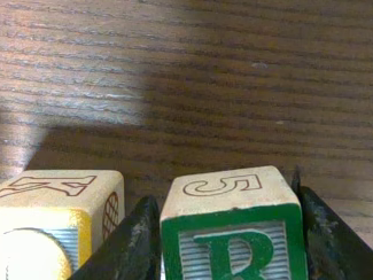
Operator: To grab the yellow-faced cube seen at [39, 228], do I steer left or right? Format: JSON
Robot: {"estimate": "left"}
